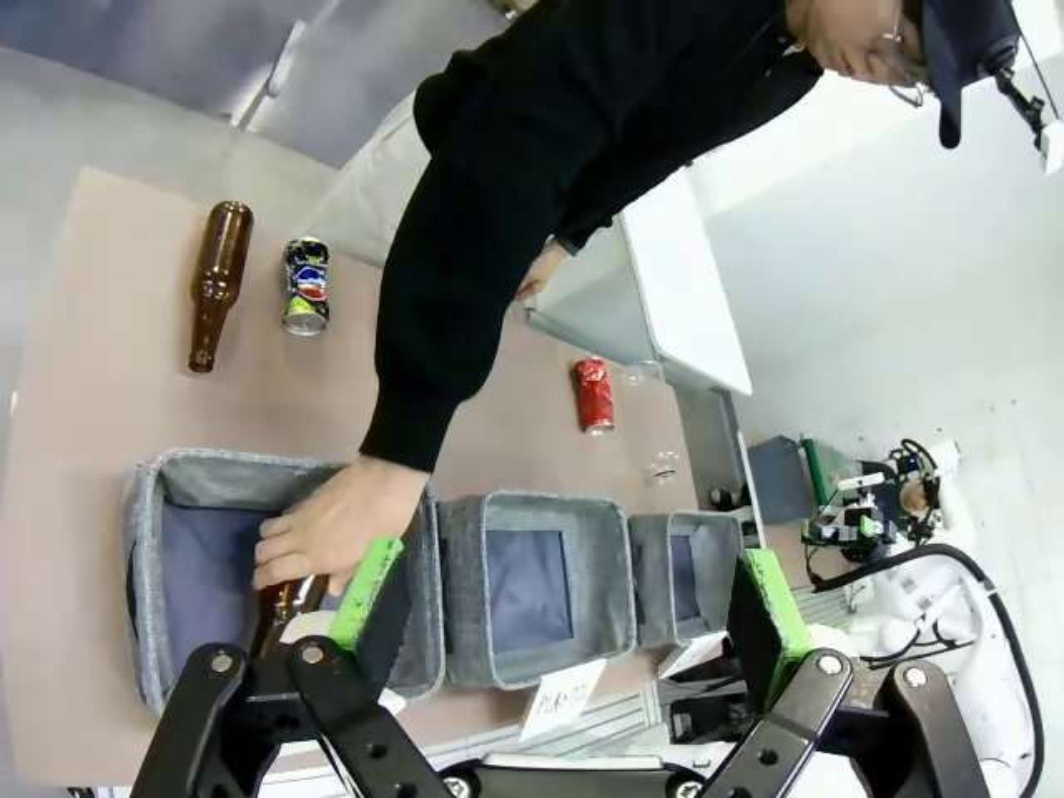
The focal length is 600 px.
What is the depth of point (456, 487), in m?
0.72
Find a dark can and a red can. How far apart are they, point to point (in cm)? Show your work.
Dark can: at (303, 288), depth ≈ 60.4 cm
Red can: at (594, 394), depth ≈ 94.6 cm
Offset in the image plane ≈ 35.4 cm
Depth offset = 94.6 - 60.4 = 34.2 cm
Total distance = √(offset in the image plane² + depth offset²) = √(35.4² + 34.2²) = 49.2 cm
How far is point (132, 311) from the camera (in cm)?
49.6
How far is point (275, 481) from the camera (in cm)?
49.9
